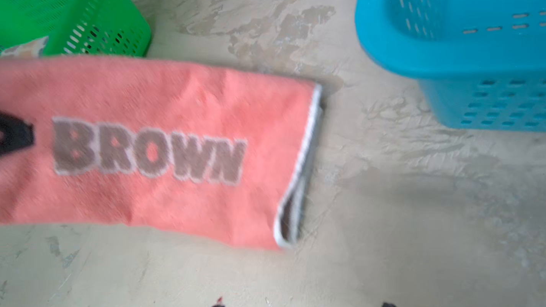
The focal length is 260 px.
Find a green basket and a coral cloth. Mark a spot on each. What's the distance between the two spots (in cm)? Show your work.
Green basket: pixel (31, 2), depth ~ 41.0 cm
Coral cloth: pixel (169, 146), depth ~ 22.0 cm
Difference across the image ~ 39.5 cm
Depth difference = 41.0 - 22.0 = 19.0 cm
Distance = sqrt(difference across the image**2 + depth difference**2) = sqrt(39.5**2 + 19.0**2) = 43.8 cm
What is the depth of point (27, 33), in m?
0.461
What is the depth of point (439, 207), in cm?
17.0
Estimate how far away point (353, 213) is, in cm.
18.9
